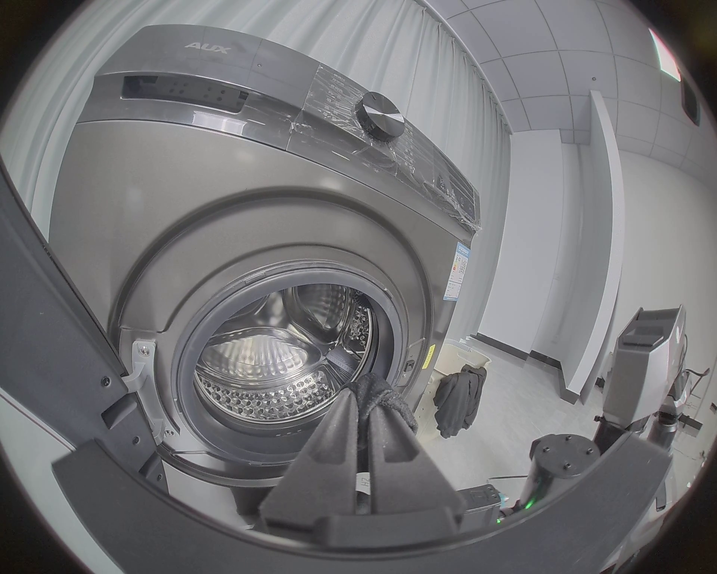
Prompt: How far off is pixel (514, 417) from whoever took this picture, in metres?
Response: 0.795

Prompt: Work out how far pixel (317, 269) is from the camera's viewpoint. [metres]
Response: 0.195

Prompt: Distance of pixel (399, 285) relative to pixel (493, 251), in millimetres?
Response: 2154

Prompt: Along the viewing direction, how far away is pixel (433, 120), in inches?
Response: 36.1

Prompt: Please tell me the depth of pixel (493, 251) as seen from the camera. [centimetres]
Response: 184.5

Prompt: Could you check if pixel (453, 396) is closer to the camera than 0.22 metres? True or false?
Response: false

